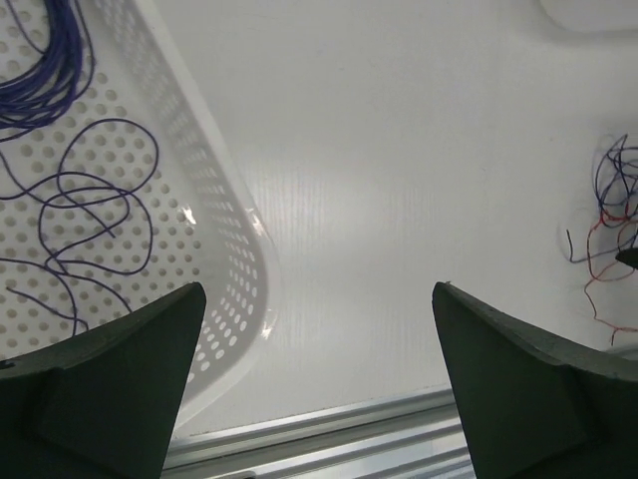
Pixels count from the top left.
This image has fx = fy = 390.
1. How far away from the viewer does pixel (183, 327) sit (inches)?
5.0
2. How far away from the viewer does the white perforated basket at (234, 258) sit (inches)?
11.2
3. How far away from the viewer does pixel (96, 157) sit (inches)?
10.6
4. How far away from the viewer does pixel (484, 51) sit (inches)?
15.0
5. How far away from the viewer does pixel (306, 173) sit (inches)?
13.0
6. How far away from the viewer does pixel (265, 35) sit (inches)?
12.0
